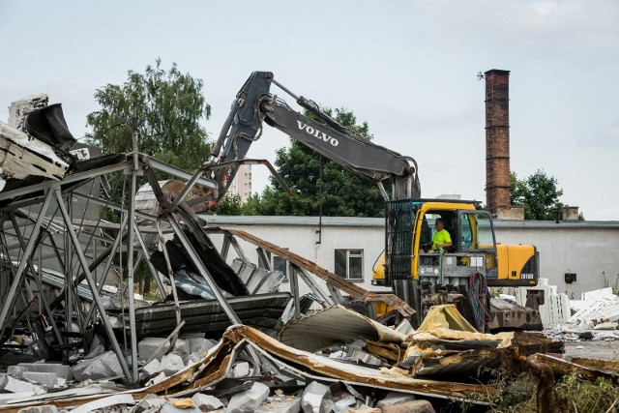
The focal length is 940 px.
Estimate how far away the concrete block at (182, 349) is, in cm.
1203.5
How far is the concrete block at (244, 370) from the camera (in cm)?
1102.3
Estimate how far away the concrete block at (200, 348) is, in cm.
1221.9
